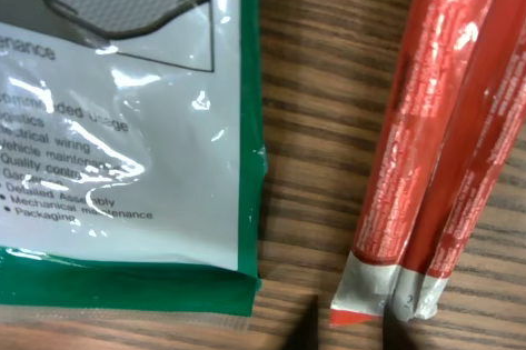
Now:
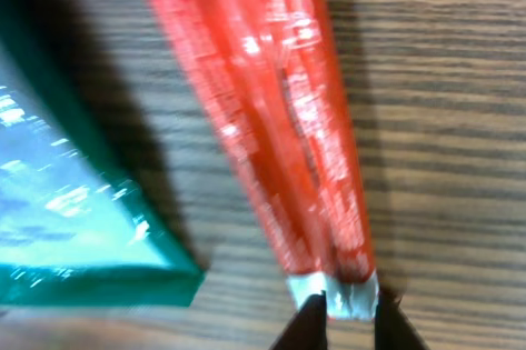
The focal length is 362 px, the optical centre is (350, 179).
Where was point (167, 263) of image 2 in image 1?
[236, 261]
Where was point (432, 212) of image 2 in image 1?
out of view
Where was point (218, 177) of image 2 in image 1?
[341, 172]
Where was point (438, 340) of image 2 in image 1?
out of view
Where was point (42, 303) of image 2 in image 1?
[44, 302]
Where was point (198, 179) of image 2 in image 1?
[317, 172]
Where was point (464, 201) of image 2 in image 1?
out of view
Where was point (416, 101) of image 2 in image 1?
out of view
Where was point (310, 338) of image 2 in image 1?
on the gripper
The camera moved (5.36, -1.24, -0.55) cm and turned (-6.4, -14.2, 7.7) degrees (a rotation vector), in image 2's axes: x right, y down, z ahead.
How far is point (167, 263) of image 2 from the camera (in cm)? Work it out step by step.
Match in image 1: (236, 261)
Lens distortion: small
Without the rotation = (236, 261) rotated by (6.4, 14.2, -7.7) degrees = (339, 225)
Shift in x = 339 - 167 = 172 px
Pixels from centre = 339 - 350 = -11 px
Depth = (focal length * move right - pixels from centre * move ahead) / shift = (362 * 5.36 - (-11) * (-0.55)) / 172 = (1940.32 - 6.05) / 172 = 1934.27 / 172 = 11.2 cm
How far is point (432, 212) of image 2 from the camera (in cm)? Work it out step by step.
Match in image 1: out of view, so can't triangulate
Estimated depth ≈ 9.2 cm
